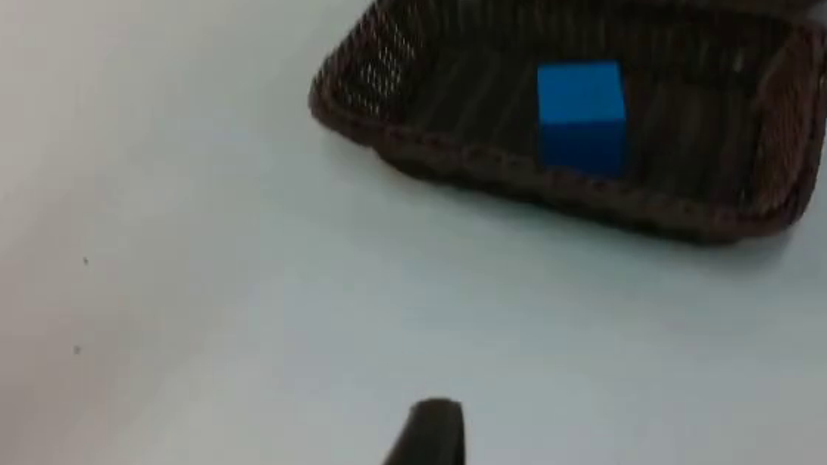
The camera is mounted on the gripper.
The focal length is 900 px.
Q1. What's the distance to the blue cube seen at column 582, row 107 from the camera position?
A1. Looks like 52.3 centimetres.

